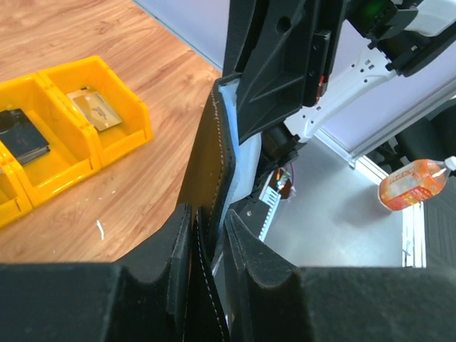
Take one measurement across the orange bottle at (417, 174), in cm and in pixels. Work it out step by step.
True size ≈ 10.1 cm
Opposite edges: (411, 162), (428, 198)
Size in the image = √((428 − 411)² + (198 − 162)²) = 40 px
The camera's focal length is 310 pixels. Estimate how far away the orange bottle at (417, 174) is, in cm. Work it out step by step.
Distance from the camera = focal length × true size ÷ size in the image = 310 × 10.1 ÷ 40 = 78.3 cm
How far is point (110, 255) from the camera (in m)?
0.478
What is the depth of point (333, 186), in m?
0.823
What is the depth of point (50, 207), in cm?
47.3
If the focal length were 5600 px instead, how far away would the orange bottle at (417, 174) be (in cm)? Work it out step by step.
Distance from the camera = focal length × true size ÷ size in the image = 5600 × 10.1 ÷ 40 = 1414.0 cm
